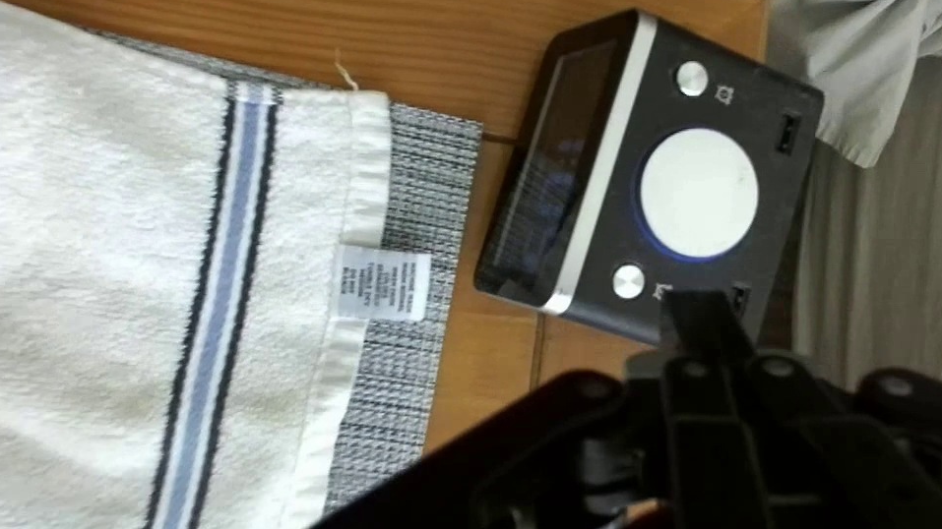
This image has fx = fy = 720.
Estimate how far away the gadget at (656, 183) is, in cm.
21.5
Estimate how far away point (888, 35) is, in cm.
48.5
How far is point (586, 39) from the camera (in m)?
0.24
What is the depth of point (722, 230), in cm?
21.6
